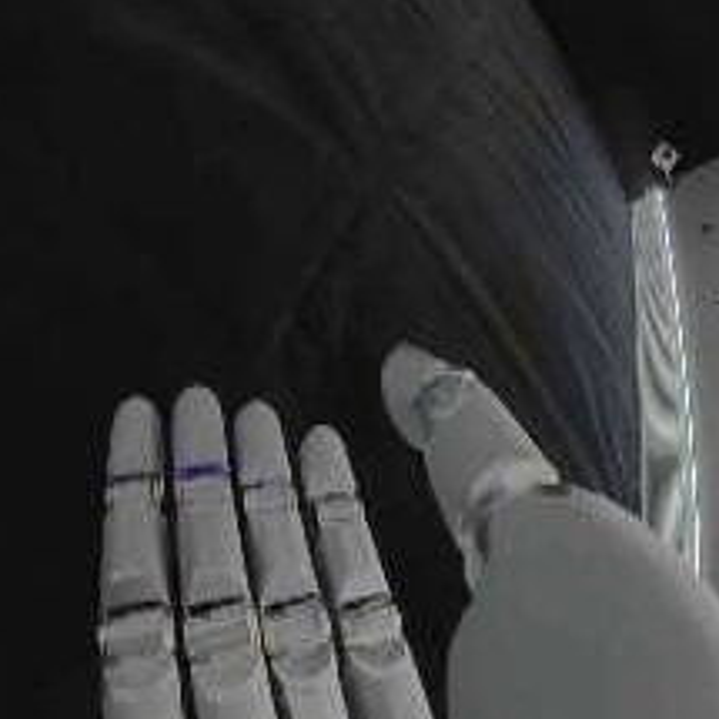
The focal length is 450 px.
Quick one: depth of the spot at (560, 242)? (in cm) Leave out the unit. 164.8
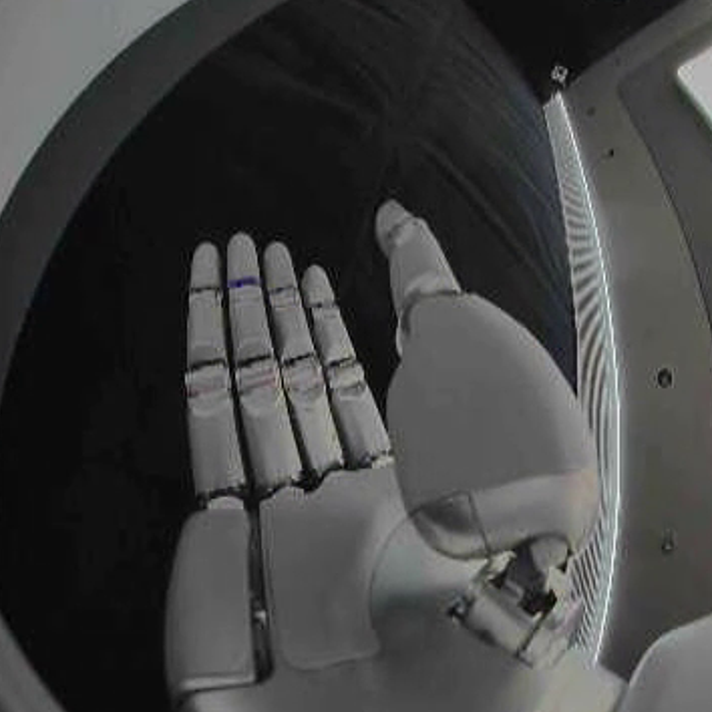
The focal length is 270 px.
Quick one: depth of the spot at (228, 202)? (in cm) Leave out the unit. 50.5
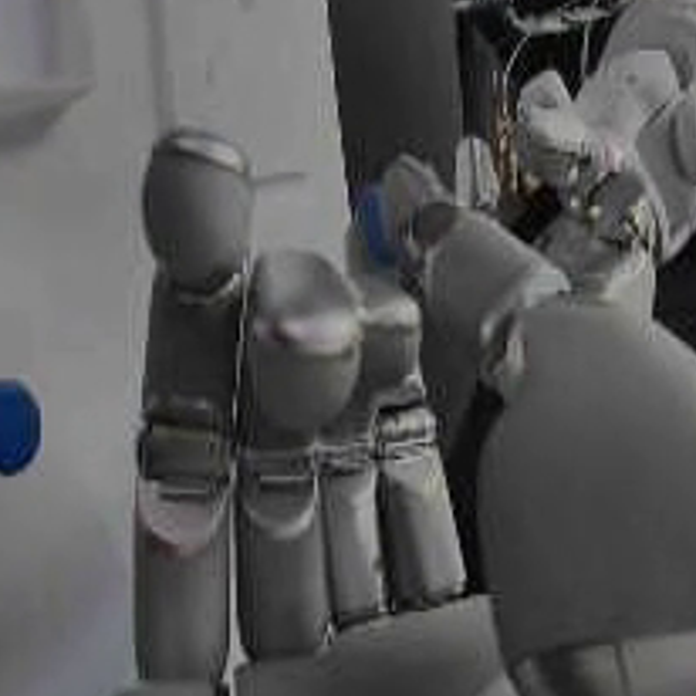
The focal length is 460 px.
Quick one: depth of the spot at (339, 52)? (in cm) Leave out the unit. 33.8
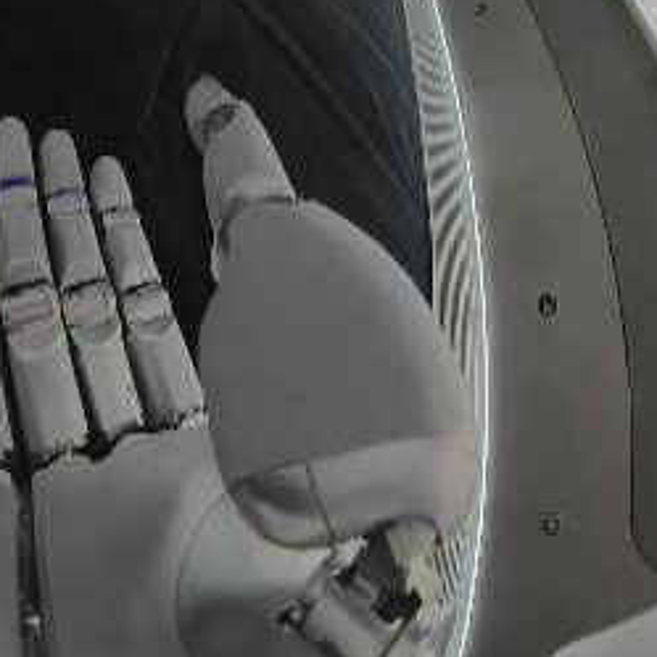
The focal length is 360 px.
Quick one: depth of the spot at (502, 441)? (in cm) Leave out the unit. 157.9
